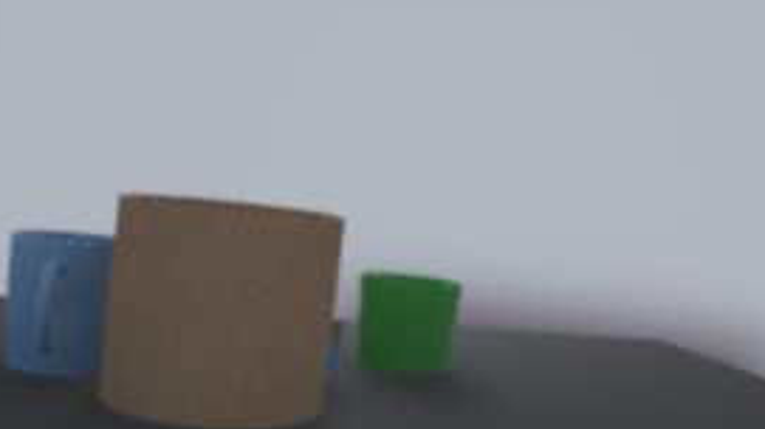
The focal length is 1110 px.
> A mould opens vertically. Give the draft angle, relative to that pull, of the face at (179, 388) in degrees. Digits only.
1
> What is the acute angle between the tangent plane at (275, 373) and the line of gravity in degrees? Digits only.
1
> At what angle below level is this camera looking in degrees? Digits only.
3
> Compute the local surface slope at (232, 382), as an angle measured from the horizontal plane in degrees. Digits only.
89
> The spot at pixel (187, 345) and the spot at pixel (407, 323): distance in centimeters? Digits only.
30.2
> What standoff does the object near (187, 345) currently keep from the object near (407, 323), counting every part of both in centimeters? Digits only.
14.1
